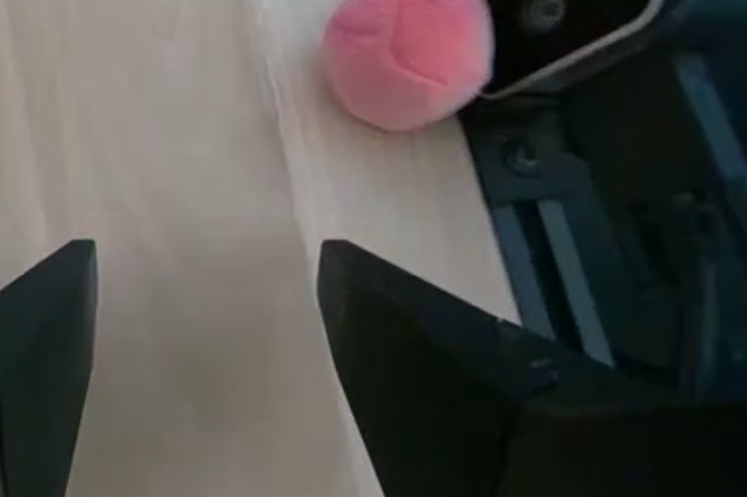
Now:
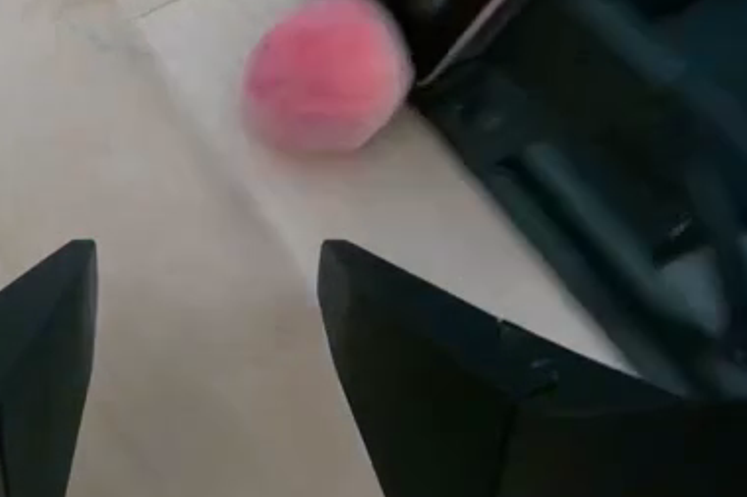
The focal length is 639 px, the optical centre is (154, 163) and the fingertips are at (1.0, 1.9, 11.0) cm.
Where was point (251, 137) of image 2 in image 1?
[307, 82]
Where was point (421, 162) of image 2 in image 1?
[444, 175]
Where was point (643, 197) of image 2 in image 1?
[639, 278]
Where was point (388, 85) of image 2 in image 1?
[464, 80]
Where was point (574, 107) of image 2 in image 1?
[620, 172]
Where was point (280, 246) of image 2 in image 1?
[293, 210]
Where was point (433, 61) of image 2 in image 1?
[512, 78]
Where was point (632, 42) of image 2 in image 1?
[713, 126]
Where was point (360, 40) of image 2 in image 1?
[463, 23]
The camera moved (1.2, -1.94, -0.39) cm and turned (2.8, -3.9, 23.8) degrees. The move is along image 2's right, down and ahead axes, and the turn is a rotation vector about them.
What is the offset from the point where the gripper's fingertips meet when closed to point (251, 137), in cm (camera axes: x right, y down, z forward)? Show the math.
In image 1: (307, 82)
Lens distortion: small
Corrected for the turn = (307, 82) rotated by (-2.8, 3.9, -23.8) degrees = (311, 47)
Shift in y = 47 - 137 = -90 px
Pixels from centre = 47 - 163 = -116 px
Depth = (focal length * move down - pixels from centre * move ahead) / shift = (639 * (-1.94) - (-116) * (-0.39)) / (-90) = (-1239.66 - 45.24) / (-90) = -1284.9 / (-90) = 14.3 cm
Right of the camera = (x - centre x) * depth / focal length = (251 - 154) * 14.3 / 639 = 2.2 cm
Down from the camera = (y - centre y) * depth / focal length = (137 - 163) * 14.3 / 639 = -0.6 cm
From the fingertips = (right, down, depth) - fingertips = (2.2, -0.6, 14.3) - (1.0, 1.9, 11.0) = (1.2, -2.5, 3.3) cm
Between the fingers? no
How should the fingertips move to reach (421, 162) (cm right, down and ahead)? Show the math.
In image 1: (444, 175)
Lens distortion: small
Corrected for the turn = (444, 175) rotated by (-2.8, 3.9, -23.8) degrees = (482, 75)
Shift in y = 75 - 162 = -87 px
Pixels from centre = 75 - 163 = -88 px
Depth = (focal length * move down - pixels from centre * move ahead) / shift = (639 * (-1.94) - (-88) * (-0.39)) / (-87) = (-1239.66 - 34.32) / (-87) = -1273.98 / (-87) = 14.6 cm
Right of the camera = (x - centre x) * depth / focal length = (421 - 154) * 14.6 / 639 = 6.1 cm
Down from the camera = (y - centre y) * depth / focal length = (162 - 163) * 14.6 / 639 = 0.0 cm
From the fingertips = (right, down, depth) - fingertips = (6.1, 0.0, 14.6) - (1.0, 1.9, 11.0) = (5.1, -1.9, 3.6) cm
Between the fingers? no
